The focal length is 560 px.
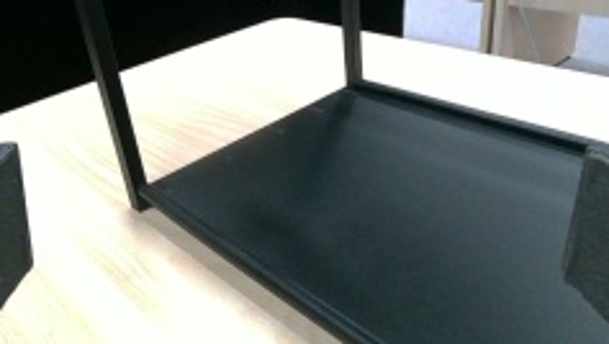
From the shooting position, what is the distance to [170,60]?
56.6 cm

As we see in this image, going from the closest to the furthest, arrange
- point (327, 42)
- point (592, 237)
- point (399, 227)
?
point (592, 237) < point (399, 227) < point (327, 42)

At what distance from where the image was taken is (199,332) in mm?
254

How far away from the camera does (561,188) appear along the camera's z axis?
31.1 centimetres

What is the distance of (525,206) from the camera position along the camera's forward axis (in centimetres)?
29.8

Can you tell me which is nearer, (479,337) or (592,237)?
(592,237)

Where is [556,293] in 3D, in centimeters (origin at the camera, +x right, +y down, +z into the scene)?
(10.4, 5.0, 25.0)

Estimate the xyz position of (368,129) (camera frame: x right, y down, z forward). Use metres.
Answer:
(0.041, -0.028, 0.373)

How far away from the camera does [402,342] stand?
0.232m

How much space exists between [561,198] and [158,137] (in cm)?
27.0

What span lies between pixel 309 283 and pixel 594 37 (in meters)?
2.361

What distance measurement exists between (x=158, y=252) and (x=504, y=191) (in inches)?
7.38

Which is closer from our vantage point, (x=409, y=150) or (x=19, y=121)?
(x=409, y=150)

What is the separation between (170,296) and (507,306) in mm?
151

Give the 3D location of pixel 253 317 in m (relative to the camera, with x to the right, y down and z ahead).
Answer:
(-0.024, 0.066, 0.261)

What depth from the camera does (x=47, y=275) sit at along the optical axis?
28.7 cm

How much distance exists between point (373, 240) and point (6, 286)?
0.704ft

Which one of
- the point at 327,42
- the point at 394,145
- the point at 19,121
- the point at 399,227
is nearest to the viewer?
the point at 399,227

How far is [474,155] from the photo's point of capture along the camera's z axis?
341 mm

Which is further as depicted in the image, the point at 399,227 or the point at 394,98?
the point at 394,98

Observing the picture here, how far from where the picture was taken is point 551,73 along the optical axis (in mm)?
473

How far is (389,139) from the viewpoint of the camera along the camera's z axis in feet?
1.187
